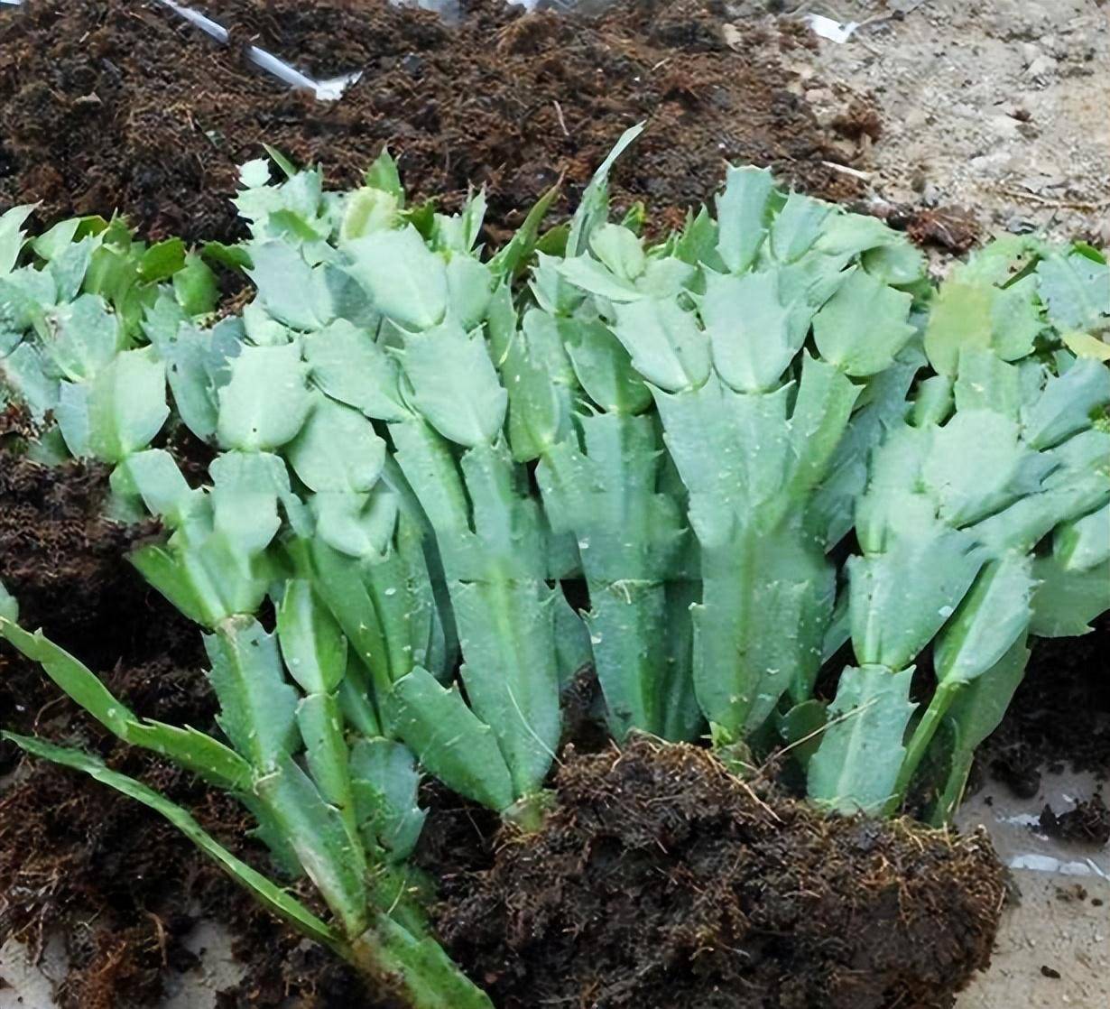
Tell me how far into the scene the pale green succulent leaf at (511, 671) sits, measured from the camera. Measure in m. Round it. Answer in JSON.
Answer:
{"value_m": 0.43}
